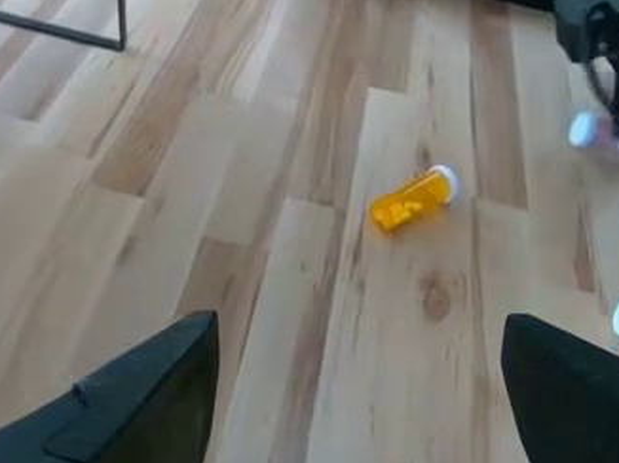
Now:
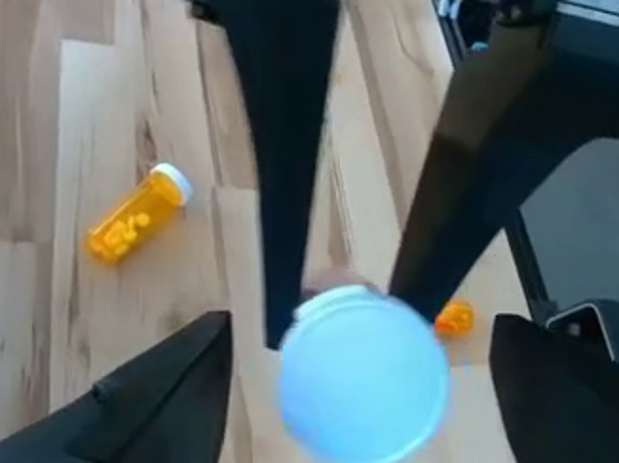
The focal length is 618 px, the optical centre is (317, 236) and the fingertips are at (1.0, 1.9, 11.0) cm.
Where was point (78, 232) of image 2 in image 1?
[366, 207]
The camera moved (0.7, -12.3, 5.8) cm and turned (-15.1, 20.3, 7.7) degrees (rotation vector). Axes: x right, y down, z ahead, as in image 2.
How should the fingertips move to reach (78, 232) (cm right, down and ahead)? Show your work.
Match in image 1: (366, 207)
Lens distortion: small
Corrected for the turn = (366, 207) rotated by (15.1, -20.3, -7.7) degrees = (122, 41)
Shift in y = 41 - 232 = -191 px
Pixels from centre = 41 - 236 = -195 px
Depth = (focal length * move down - pixels from centre * move ahead) / shift = (618 * (-12.3) - (-195) * 5.8) / (-191) = (-7601.4 - (-1131)) / (-191) = -6470.4 / (-191) = 33.9 cm
Right of the camera = (x - centre x) * depth / focal length = (78 - 317) * 33.9 / 618 = -13.1 cm
Down from the camera = (y - centre y) * depth / focal length = (232 - 236) * 33.9 / 618 = -0.2 cm
Offset = (right, down, depth) - fingertips = (-13.1, -0.2, 33.9) - (1.0, 1.9, 11.0) = (-14.1, -2.1, 22.9) cm
If I closed now, would that point be between the fingertips? no
